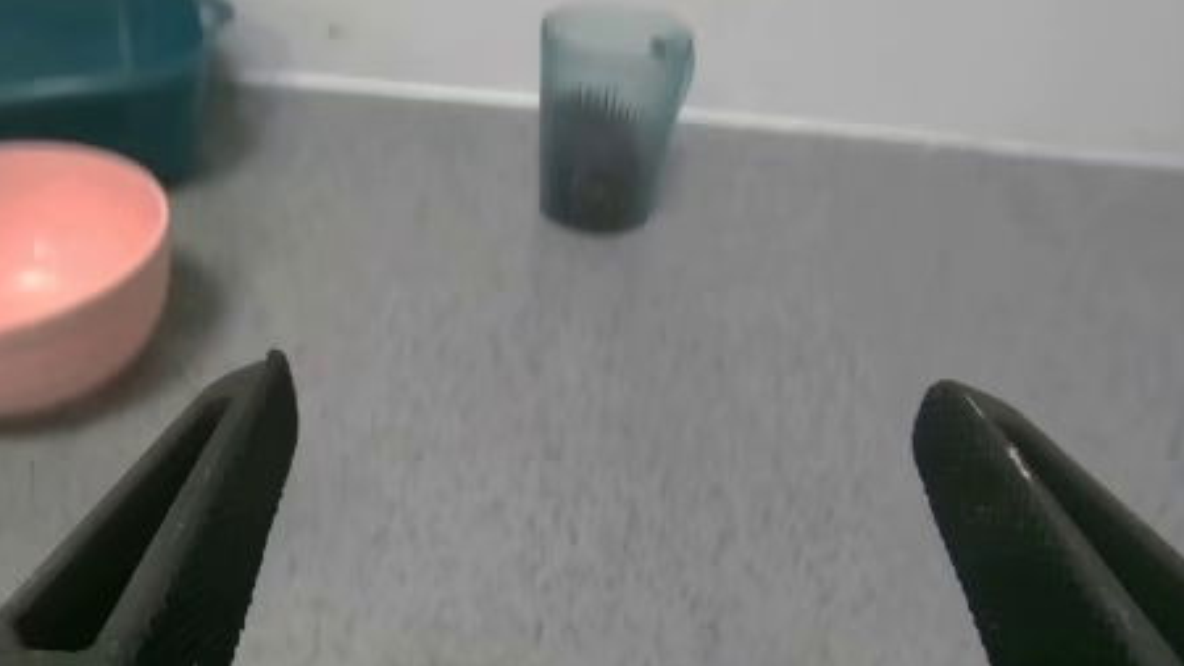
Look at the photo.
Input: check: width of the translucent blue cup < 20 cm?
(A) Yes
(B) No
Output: (A) Yes
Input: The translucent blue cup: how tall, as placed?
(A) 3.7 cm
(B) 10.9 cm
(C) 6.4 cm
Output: (B) 10.9 cm
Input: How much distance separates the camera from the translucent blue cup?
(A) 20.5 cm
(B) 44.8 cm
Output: (B) 44.8 cm
